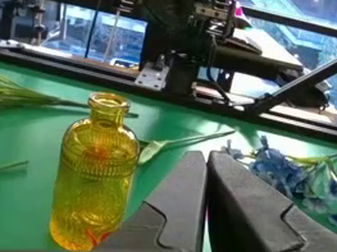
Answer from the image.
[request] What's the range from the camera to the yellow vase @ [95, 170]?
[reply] The camera is 33.8 cm from the yellow vase @ [95, 170].
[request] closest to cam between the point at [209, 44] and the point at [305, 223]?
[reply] The point at [305, 223] is the nearer one.
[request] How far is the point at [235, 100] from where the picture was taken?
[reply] Its depth is about 82.8 cm.
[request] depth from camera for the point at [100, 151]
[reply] The point at [100, 151] sits about 33.5 cm away.
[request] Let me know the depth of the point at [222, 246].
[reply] Estimated at 8.8 cm.
